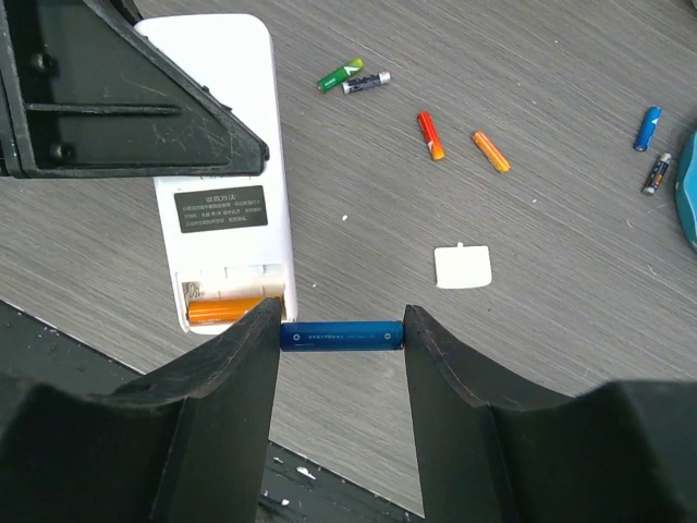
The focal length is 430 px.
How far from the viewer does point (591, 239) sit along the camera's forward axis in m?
0.39

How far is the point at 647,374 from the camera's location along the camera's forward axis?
0.39m

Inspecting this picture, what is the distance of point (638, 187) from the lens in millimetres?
393

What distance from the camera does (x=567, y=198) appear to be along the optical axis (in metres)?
0.39

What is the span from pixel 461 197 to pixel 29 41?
309mm

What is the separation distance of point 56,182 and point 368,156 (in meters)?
0.25

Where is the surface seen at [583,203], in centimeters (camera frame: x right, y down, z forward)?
(21.2, -5.3, 38.6)

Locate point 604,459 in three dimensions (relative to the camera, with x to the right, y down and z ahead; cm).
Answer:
(2.3, 1.8, 3.8)

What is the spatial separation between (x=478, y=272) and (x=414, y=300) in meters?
0.06

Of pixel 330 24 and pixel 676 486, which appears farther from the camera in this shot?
pixel 330 24

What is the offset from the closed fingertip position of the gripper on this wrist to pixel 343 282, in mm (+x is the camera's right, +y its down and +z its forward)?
(-3, 0, 208)

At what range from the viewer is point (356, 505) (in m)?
0.35

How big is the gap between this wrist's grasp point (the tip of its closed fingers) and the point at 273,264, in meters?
0.05

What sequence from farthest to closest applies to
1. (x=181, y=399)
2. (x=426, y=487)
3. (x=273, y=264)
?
1. (x=273, y=264)
2. (x=426, y=487)
3. (x=181, y=399)

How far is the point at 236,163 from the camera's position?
165mm

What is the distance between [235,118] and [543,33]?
0.35m

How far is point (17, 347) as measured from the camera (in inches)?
12.81

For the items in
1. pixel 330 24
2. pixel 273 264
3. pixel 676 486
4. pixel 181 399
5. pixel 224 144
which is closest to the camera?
pixel 676 486

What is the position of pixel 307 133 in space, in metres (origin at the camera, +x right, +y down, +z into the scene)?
(-0.036, -0.108, 0.360)

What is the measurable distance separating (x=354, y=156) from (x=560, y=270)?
0.21m

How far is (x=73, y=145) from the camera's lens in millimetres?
156

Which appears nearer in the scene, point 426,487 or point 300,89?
point 426,487

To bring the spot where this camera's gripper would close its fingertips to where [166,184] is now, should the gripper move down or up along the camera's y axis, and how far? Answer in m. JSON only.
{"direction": "up", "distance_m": 0.049}

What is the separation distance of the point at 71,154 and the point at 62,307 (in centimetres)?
22.8

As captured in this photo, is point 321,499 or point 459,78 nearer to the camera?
point 321,499

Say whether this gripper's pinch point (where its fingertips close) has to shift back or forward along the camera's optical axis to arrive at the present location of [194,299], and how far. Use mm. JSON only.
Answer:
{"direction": "forward", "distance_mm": 42}

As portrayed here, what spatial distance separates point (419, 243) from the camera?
14.44 inches
